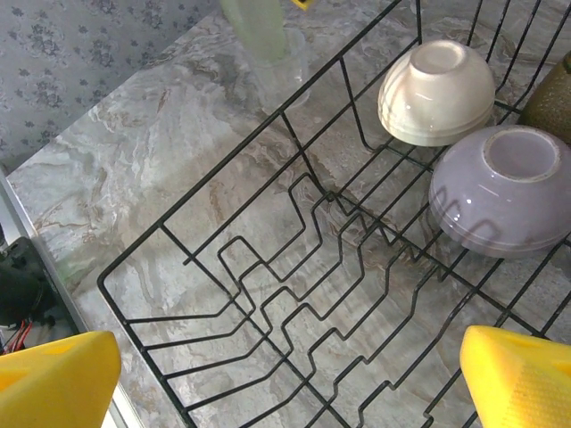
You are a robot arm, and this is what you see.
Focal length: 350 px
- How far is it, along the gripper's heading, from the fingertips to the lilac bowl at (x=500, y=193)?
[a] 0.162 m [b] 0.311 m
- a
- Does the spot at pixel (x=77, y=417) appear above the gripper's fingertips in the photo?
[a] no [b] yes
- a
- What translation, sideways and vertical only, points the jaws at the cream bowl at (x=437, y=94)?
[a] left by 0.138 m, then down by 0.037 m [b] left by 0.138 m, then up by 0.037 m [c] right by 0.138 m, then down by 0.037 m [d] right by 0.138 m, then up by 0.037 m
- d
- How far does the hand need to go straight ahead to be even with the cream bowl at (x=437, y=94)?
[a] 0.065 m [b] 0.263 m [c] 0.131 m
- b
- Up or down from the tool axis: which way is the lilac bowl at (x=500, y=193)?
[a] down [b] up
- a
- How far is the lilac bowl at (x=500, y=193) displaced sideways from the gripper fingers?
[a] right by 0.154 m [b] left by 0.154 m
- a
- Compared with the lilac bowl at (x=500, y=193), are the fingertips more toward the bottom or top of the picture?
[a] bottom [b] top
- a
